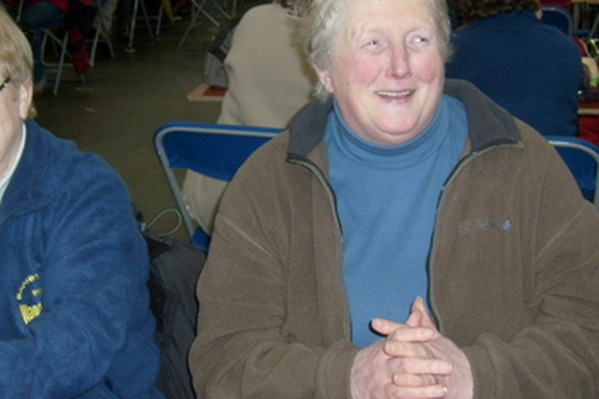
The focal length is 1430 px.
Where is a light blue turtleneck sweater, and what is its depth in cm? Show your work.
Pixel: (391, 213)
Edges: (361, 346), (444, 96)
Span in the image = √((444 − 361)² + (346 − 96)²) = 263 px
True span ≈ 39.3 cm
Depth = focal length × true span / span in the image = 1430 × 39.3 / 263 = 213.7 cm
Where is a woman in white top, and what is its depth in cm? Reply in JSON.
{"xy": [271, 59], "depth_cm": 314.1}
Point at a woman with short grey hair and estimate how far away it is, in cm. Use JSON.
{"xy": [406, 245], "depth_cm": 211.3}
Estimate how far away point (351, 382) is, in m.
1.940
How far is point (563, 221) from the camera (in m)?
2.047
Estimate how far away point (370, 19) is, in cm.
215.4
